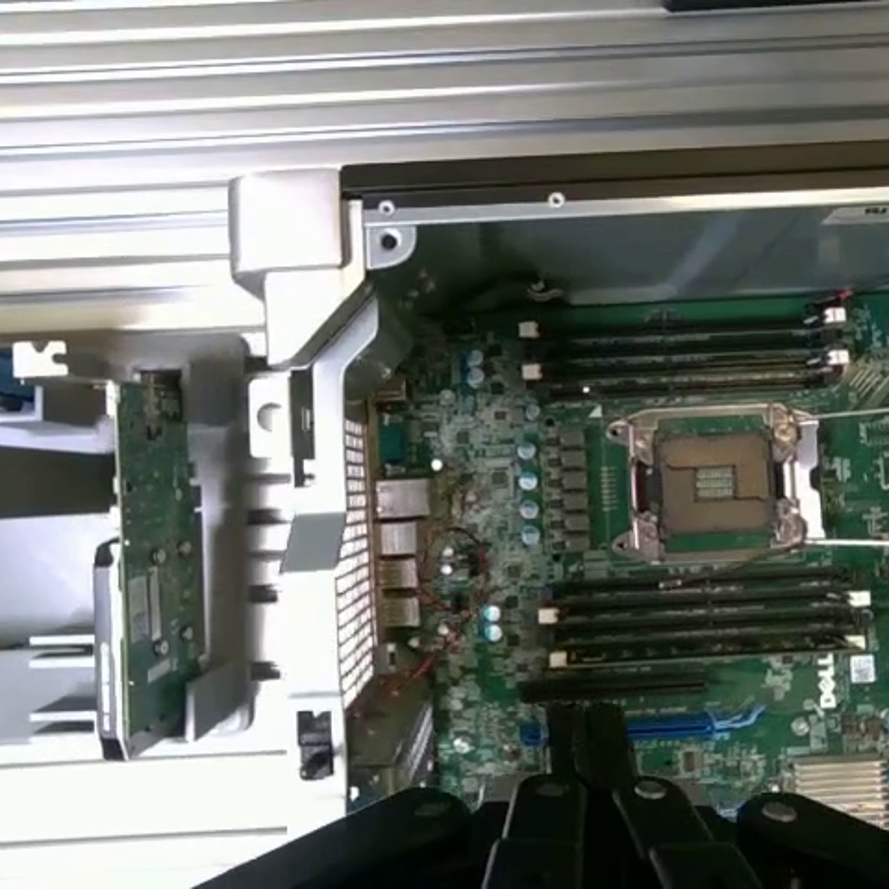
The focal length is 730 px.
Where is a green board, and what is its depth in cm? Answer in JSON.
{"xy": [150, 643], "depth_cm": 31.3}
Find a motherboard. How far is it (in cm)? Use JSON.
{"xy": [669, 510], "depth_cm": 35.8}
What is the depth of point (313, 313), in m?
0.215
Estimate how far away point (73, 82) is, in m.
0.391
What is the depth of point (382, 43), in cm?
39.3
